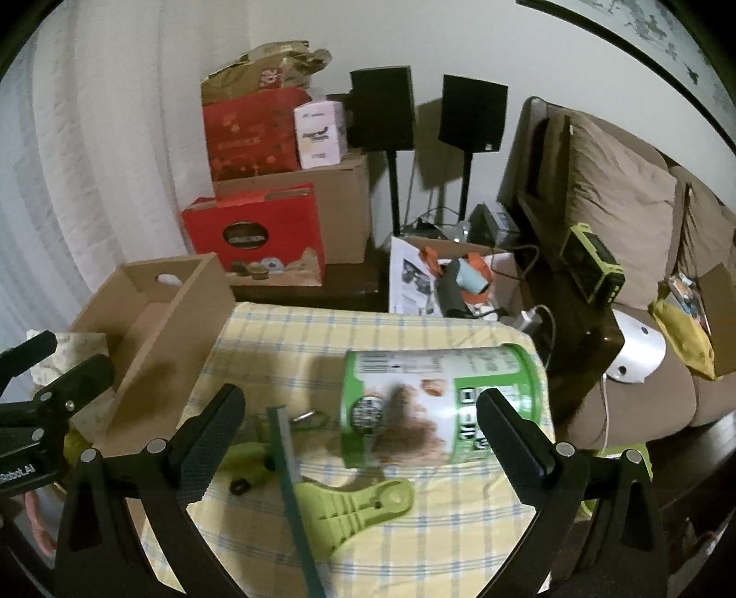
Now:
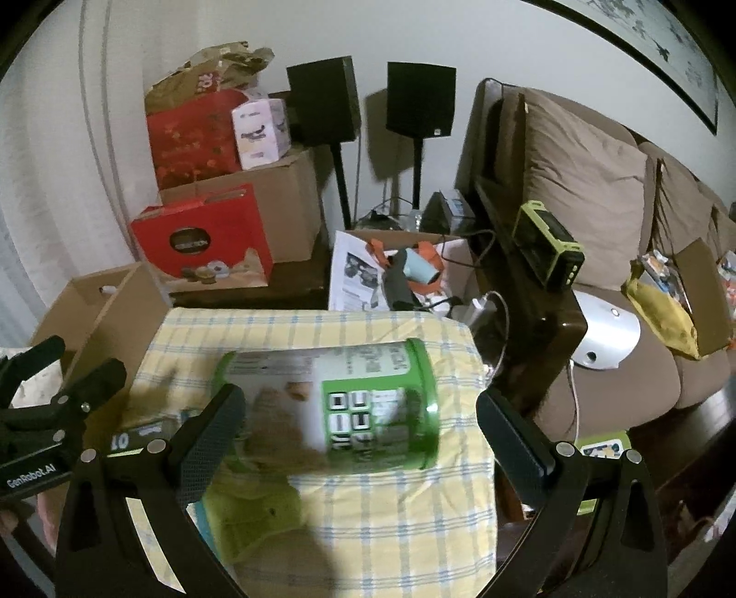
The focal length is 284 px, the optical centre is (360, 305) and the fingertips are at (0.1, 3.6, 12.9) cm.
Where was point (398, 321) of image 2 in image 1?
[474, 328]
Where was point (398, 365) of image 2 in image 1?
[510, 365]
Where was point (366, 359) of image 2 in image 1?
[484, 360]
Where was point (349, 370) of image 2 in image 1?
[473, 369]
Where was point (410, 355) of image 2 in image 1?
[517, 357]
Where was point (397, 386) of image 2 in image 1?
[512, 382]
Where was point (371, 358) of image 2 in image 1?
[488, 359]
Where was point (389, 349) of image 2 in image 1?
[499, 352]
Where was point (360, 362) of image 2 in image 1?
[480, 362]
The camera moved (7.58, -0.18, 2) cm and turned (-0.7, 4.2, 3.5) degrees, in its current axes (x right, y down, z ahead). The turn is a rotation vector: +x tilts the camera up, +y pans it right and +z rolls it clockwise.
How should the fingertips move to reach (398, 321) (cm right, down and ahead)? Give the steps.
Same point in image 1: (474, 328)
Lens distortion: too large to triangulate
Estimated depth ≈ 32.6 cm
Right of the camera = (x - centre x) × depth / focal length = (398 - 360) × 32.6 / 284 = 4.4 cm
Down from the camera = (y - centre y) × depth / focal length = (321 - 305) × 32.6 / 284 = 1.8 cm
Offset = (right, down, depth) - fingertips = (4.4, 1.8, 32.6) - (0.1, 3.6, 12.9) = (4.3, -1.8, 19.7) cm
Between the fingers? no
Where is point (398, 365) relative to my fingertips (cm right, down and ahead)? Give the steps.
Same point in image 1: (510, 365)
Lens distortion: too large to triangulate
Estimated depth ≈ 17.3 cm
Right of the camera = (x - centre x) × depth / focal length = (398 - 360) × 17.3 / 284 = 2.3 cm
Down from the camera = (y - centre y) × depth / focal length = (365 - 305) × 17.3 / 284 = 3.7 cm
Offset = (right, down, depth) - fingertips = (2.3, 3.7, 17.3) - (0.1, 3.6, 12.9) = (2.2, 0.1, 4.4) cm
Between the fingers? no
